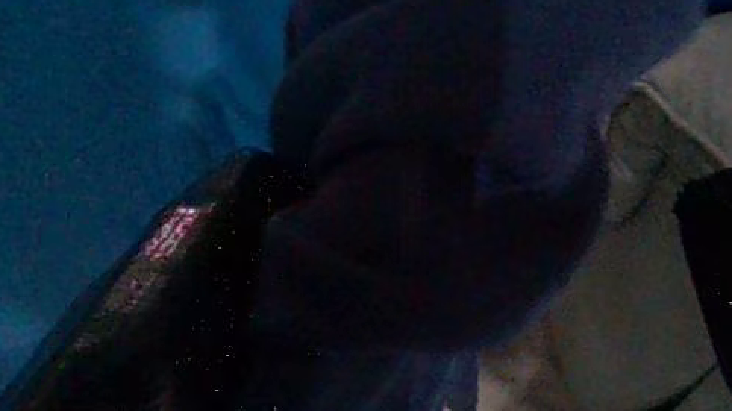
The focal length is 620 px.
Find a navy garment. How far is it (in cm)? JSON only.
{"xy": [484, 8], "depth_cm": 7.7}
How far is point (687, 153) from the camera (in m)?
0.411
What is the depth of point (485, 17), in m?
0.077
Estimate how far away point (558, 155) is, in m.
0.078
